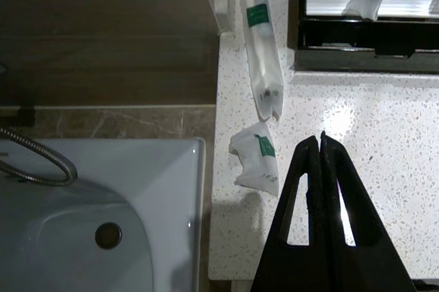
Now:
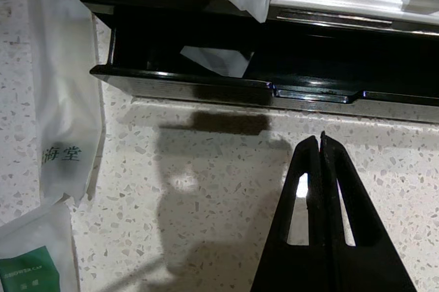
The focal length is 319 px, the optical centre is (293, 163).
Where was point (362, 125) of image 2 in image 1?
[412, 78]
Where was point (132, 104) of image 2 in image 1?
[294, 74]
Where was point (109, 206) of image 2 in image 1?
[287, 124]
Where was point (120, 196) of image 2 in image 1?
[292, 119]
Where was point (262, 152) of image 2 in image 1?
[361, 94]
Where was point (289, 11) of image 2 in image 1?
[382, 18]
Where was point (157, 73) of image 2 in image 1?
[326, 47]
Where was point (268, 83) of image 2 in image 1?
[373, 48]
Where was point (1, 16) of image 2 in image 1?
[231, 39]
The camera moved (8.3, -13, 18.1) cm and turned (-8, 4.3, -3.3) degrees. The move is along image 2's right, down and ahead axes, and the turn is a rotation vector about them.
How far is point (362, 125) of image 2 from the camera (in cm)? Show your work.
Match in image 1: (412, 78)
Lens distortion: small
With the camera's turn undone = (412, 78) rotated by (8, -4.3, 3.3) degrees = (396, 38)
Disparity in y = 38 - 125 = -87 px
Pixels from centre = 38 - 163 = -125 px
Depth = (focal length * move down - pixels from centre * move ahead) / disparity = (319 * (-13) - (-125) * 18.1) / (-87) = (-4147 - (-2262.5)) / (-87) = -1884.5 / (-87) = 21.7 cm
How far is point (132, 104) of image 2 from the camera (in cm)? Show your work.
Match in image 1: (294, 74)
Lens distortion: small
With the camera's turn undone = (294, 74) rotated by (8, -4.3, 3.3) degrees = (276, 23)
Disparity in x = 276 - 132 = 144 px
Pixels from centre = 276 - 293 = -17 px
Depth = (focal length * move right - pixels from centre * move ahead) / disparity = (319 * 8.3 - (-17) * 18.1) / 144 = (2647.7 - (-307.7)) / 144 = 2955.4 / 144 = 20.5 cm
